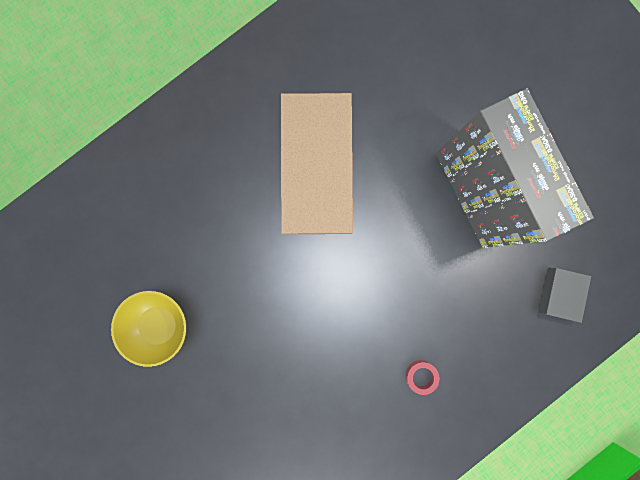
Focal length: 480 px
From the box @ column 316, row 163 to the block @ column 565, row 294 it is 42.0 cm.
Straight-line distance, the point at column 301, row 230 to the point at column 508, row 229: 28.8 cm.
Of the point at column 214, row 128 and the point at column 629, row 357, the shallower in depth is the point at column 214, row 128.
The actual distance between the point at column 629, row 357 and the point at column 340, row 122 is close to 141.0 cm.
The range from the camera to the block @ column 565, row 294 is 71.1 cm.
